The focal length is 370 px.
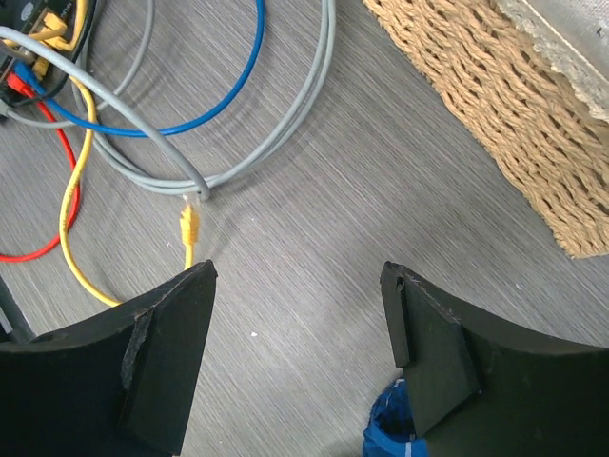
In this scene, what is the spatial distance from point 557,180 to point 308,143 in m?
0.181

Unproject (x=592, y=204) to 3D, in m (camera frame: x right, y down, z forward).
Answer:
(0.156, -0.013, 0.201)

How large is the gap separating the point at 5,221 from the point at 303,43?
0.360 metres

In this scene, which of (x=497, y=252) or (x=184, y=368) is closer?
(x=184, y=368)

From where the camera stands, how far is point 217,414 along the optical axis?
315mm

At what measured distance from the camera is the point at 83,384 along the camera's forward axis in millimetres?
63

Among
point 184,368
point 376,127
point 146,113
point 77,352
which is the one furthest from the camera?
point 146,113

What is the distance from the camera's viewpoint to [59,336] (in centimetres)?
7.4

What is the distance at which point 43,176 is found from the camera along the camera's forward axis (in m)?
0.384

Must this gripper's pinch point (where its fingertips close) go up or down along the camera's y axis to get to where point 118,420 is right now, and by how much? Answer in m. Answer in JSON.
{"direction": "down", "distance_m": 0.021}

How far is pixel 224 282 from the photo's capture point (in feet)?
1.062

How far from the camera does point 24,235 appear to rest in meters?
0.385

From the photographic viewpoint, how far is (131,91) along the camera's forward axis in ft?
1.200

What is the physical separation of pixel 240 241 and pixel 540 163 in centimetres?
22.8

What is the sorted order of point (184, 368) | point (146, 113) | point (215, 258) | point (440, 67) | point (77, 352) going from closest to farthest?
point (77, 352) < point (184, 368) < point (440, 67) < point (215, 258) < point (146, 113)

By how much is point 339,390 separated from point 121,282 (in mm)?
222

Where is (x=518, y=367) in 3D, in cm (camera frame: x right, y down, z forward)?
(3.4, 2.2, 5.8)

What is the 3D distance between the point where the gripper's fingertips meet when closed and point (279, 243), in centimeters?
16.6

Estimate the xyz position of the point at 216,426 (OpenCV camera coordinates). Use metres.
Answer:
(-0.076, 0.169, 0.315)

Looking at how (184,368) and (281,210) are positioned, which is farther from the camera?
(281,210)

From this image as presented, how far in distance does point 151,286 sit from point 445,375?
0.308 metres

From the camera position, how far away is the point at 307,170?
31.3 cm

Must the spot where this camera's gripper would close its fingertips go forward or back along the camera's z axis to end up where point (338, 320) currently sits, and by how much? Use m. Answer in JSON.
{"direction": "forward", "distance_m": 0.147}

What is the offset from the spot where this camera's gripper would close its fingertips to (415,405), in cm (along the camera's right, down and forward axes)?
(3.6, 3.5, -3.8)

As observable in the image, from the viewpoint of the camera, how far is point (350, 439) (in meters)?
0.286

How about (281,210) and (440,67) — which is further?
(281,210)

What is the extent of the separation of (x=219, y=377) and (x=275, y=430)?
0.064 meters
